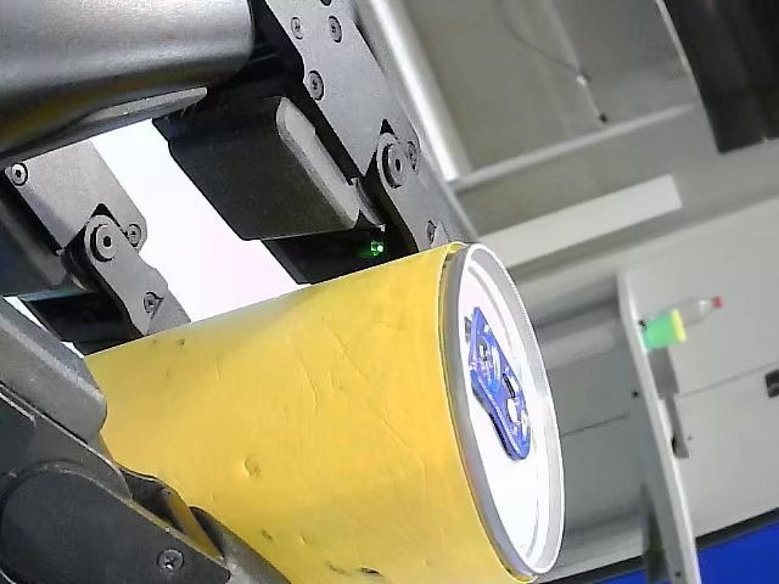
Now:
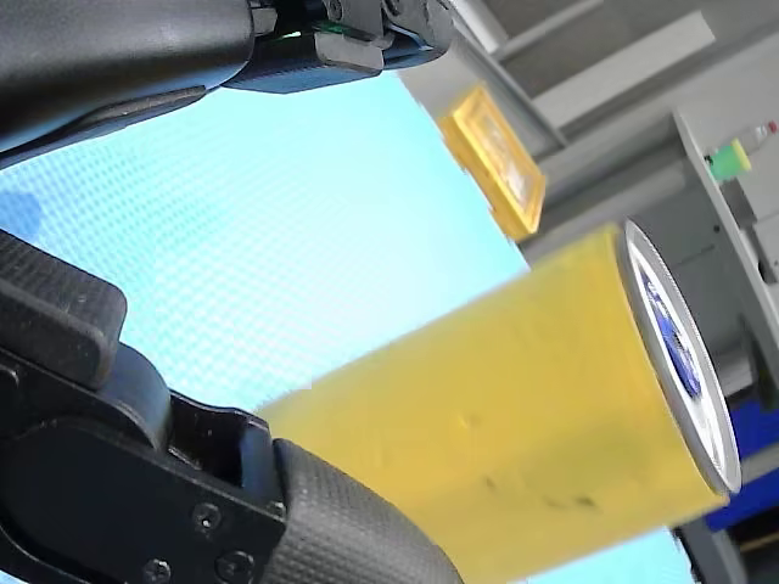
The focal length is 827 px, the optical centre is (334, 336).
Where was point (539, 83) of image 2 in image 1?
[491, 222]
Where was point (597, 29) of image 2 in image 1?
[561, 177]
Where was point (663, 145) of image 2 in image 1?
[600, 305]
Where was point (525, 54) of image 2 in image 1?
[483, 189]
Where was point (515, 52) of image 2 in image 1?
[474, 185]
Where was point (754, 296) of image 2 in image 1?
[659, 466]
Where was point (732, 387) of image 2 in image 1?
[620, 555]
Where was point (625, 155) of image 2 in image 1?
[559, 308]
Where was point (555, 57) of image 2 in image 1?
[512, 198]
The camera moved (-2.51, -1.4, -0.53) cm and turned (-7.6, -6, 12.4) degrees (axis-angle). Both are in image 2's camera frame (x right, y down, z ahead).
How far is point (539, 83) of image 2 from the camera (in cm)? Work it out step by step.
Same point in image 1: (491, 222)
Lens distortion: too large to triangulate
Estimated depth ≈ 242.6 cm
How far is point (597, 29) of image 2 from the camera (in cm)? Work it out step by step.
Same point in image 1: (561, 177)
Lens distortion: too large to triangulate
Estimated depth ≈ 227.8 cm
